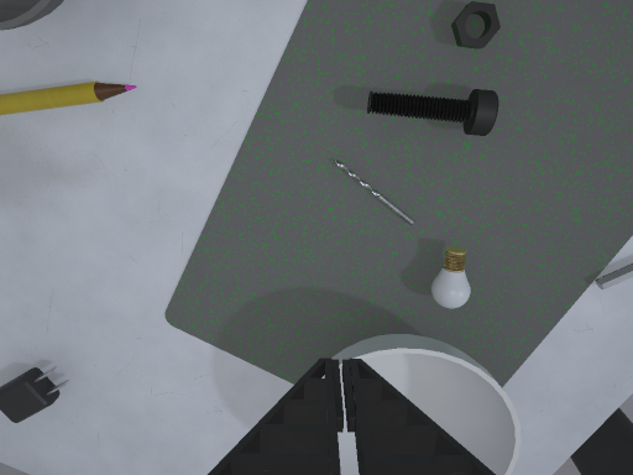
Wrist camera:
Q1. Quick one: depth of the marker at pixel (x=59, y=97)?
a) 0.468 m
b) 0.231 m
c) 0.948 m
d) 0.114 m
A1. b)

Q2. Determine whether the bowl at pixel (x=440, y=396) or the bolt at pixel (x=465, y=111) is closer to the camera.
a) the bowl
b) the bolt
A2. b)

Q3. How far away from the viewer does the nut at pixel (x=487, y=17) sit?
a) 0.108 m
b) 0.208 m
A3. b)

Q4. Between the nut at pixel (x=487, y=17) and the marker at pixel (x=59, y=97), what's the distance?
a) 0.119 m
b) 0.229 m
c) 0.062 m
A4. b)

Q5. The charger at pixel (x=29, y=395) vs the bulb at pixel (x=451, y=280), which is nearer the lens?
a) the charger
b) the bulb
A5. b)

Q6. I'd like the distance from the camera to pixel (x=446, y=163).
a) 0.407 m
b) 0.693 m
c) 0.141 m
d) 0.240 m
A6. d)

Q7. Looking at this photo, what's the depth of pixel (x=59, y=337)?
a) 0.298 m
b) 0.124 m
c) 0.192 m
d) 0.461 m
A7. a)

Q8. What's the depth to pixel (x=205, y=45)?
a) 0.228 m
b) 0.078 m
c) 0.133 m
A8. a)

